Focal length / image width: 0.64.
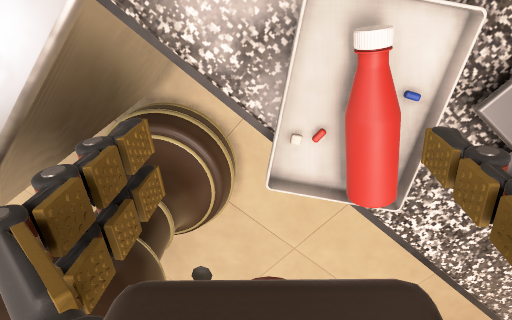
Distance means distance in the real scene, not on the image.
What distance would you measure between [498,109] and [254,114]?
243 mm

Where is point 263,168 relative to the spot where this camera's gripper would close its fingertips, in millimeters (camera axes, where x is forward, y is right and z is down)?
(1251, 18, 41)

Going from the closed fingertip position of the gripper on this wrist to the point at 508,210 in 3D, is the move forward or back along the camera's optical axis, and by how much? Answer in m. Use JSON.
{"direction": "back", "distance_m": 0.067}

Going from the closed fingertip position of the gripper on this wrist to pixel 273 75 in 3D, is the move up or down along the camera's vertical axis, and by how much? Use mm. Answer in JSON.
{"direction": "up", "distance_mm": 86}

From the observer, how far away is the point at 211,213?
4.263ft

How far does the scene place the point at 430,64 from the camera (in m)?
0.337

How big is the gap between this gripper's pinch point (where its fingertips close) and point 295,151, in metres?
0.225

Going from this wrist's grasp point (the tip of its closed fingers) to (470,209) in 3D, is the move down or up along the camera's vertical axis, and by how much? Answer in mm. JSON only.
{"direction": "down", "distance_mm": 23}

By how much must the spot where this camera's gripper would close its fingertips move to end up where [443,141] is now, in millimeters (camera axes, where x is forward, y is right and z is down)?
(-26, 65, -3)

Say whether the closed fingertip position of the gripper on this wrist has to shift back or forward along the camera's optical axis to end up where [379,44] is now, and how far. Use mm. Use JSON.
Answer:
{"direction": "forward", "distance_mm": 123}

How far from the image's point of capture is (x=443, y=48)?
330 mm

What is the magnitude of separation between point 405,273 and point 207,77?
1.622m

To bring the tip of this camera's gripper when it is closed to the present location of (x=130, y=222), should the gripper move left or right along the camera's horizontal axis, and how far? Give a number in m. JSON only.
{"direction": "left", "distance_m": 0.068}

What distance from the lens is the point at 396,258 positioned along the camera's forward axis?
1591mm

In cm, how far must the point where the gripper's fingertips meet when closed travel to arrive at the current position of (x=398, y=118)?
19.7

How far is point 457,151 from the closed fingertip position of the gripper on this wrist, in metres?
0.075

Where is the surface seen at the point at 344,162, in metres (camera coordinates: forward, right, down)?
(0.393, 0.104, 0.003)

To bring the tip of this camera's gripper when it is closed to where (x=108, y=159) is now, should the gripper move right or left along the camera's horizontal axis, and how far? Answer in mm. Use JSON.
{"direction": "left", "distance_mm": 71}

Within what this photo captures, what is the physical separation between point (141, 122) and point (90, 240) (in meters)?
0.060

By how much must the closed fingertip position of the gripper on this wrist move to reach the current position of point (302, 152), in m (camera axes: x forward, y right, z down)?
(0.223, 0.040, -0.004)
